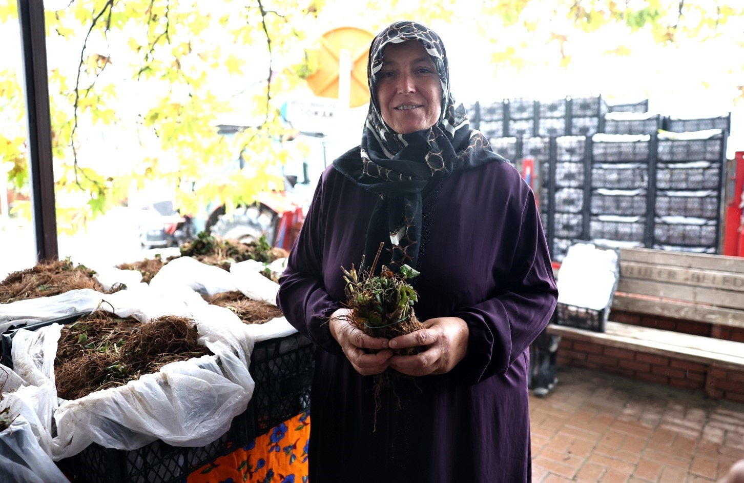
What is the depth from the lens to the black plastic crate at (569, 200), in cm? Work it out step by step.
Edges: (555, 200), (583, 200)
Actual size across the line of sight ≈ 33.3 cm
Size in the image = 583 − 555 = 28 px
Focal length ≈ 530 px
Distance from the camera = focal length × actual size ÷ size in the image = 530 × 33.3 ÷ 28 = 630.3 cm
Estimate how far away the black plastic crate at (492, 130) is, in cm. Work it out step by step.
Edges: (478, 129), (502, 129)
Actual size across the line of sight ≈ 32.2 cm
Size in the image = 502 − 478 = 24 px
Distance from the camera = focal length × actual size ÷ size in the image = 530 × 32.2 ÷ 24 = 711.1 cm
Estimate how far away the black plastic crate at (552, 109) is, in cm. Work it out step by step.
Edges: (539, 108), (565, 108)
Actual size across the line of sight ≈ 31.7 cm
Size in the image = 565 − 539 = 26 px
Distance from the camera = focal length × actual size ÷ size in the image = 530 × 31.7 ÷ 26 = 646.2 cm
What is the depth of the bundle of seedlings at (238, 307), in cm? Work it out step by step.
Edges: (205, 296), (269, 320)
Actual size across the line of sight ≈ 28.2 cm
Size in the image = √((269 − 205)² + (320 − 296)²) = 68 px
Distance from the camera = focal length × actual size ÷ size in the image = 530 × 28.2 ÷ 68 = 219.8 cm
